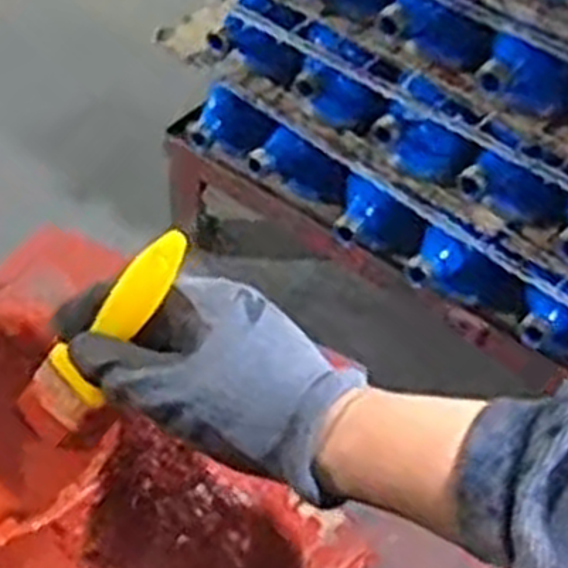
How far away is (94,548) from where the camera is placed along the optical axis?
0.55 m

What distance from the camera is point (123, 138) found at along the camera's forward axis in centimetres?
147.1

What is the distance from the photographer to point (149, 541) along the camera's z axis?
0.56 m

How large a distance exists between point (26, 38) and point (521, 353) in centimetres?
95.8

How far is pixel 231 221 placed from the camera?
1271 millimetres

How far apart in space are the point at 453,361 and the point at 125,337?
2.544 feet

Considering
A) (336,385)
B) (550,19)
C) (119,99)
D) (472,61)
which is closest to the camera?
(336,385)

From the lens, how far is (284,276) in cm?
126.1

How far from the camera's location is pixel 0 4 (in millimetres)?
1662

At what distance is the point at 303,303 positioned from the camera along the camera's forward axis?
1.26 meters

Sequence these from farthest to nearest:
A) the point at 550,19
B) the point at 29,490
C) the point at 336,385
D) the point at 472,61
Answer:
the point at 472,61 → the point at 550,19 → the point at 29,490 → the point at 336,385

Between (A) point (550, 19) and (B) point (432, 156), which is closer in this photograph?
(A) point (550, 19)

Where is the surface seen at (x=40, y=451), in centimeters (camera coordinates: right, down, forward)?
(-12.5, 8.6, 56.1)

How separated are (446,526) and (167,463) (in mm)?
172

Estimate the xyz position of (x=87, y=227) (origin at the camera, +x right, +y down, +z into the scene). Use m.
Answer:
(-0.240, -0.069, 1.336)

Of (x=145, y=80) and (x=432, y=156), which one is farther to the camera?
(x=145, y=80)

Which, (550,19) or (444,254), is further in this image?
(444,254)

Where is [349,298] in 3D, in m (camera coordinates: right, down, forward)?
(0.073, 0.016, 1.251)

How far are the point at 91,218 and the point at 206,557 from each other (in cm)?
82.2

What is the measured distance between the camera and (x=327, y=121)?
1.06m

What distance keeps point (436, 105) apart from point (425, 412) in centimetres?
52.4

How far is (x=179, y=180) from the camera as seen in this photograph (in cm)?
131.3
